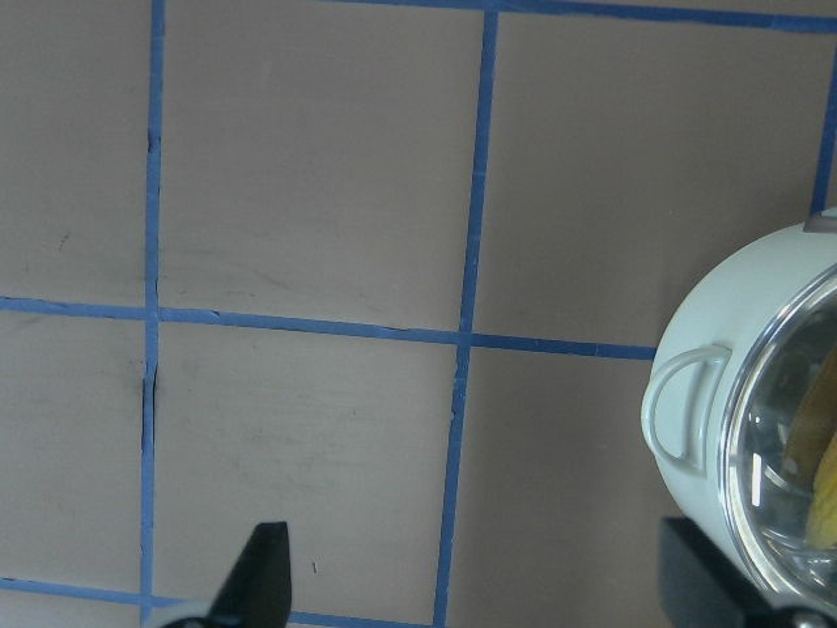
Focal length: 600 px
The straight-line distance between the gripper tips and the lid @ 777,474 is 331 millimeters.
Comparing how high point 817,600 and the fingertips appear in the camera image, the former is lower.
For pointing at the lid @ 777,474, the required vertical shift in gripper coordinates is down.
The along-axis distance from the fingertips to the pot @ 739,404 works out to 149 millimeters.
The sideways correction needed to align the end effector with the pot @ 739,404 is 150 millimeters to the right.
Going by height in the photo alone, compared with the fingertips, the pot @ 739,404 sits higher.
